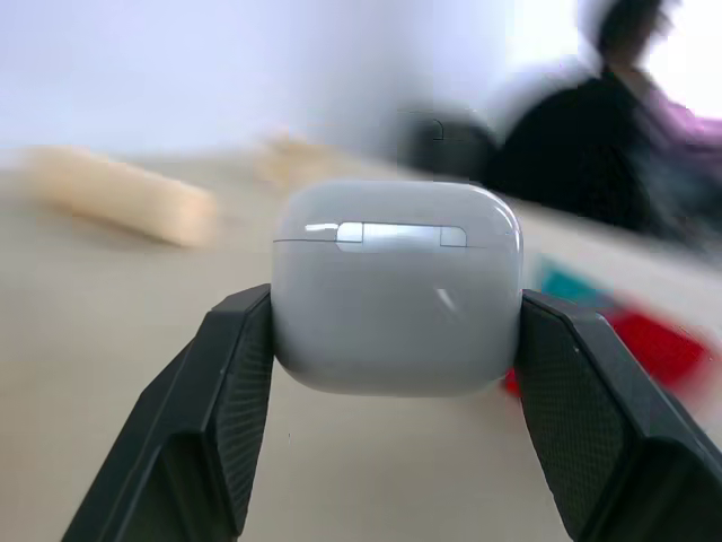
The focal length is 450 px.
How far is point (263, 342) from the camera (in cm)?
8.7
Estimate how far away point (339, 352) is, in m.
0.09
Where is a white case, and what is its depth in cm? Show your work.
Location: (398, 288)
Endpoints: (271, 282), (520, 293)
Size in the image = √((520 − 271)² + (293 − 282)²) = 249 px
Actual size ≈ 5.0 cm
Depth = focal length × actual size ÷ size in the image = 450 × 5.0 ÷ 249 = 9.0 cm
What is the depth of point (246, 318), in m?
0.08
